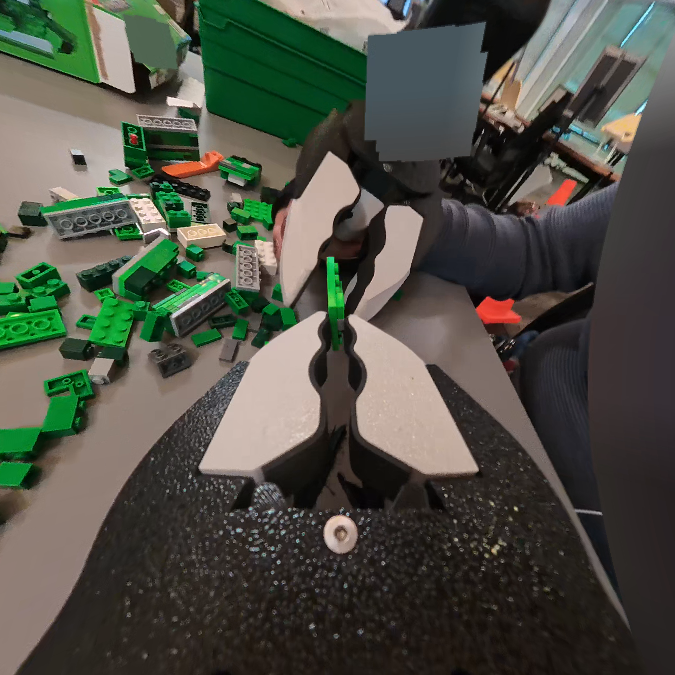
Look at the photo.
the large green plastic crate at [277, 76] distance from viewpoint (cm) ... 37.5
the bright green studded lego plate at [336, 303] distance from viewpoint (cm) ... 11.7
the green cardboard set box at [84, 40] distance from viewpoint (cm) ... 31.0
